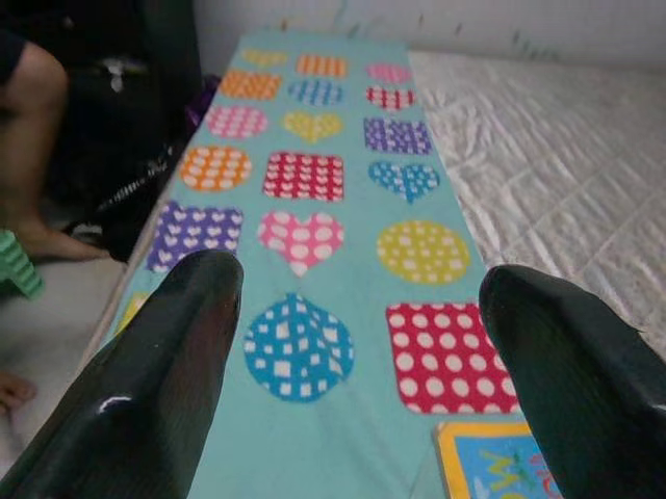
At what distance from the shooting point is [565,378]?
70mm

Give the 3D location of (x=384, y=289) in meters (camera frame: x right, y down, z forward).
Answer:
(0.064, 0.053, 0.548)

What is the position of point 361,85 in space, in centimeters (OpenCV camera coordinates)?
(6.5, -40.1, 103.8)

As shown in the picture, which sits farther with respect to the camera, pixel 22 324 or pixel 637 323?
pixel 22 324

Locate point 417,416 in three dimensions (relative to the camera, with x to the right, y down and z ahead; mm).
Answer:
(82, 167, 417)

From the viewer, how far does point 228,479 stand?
0.359m

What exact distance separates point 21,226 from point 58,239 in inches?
3.58

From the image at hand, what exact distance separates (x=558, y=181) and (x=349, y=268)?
47.7cm

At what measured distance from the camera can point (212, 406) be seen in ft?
0.279

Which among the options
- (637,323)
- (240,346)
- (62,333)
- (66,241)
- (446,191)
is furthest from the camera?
(66,241)

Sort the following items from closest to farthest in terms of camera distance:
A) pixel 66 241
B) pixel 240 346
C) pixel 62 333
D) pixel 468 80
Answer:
pixel 240 346, pixel 62 333, pixel 66 241, pixel 468 80

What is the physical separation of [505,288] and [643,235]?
2.446ft

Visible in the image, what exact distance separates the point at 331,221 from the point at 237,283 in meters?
0.549

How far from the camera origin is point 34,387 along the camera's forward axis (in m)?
0.827

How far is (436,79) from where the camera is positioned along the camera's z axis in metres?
1.137

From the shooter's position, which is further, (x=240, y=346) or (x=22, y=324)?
(x=22, y=324)

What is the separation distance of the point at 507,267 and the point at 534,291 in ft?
0.046

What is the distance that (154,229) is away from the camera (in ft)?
1.948

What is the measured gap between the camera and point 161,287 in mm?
80

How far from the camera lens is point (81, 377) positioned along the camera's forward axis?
61mm

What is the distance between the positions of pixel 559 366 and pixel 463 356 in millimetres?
433

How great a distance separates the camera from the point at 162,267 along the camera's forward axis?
1.762 ft

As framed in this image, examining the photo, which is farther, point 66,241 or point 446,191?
point 66,241
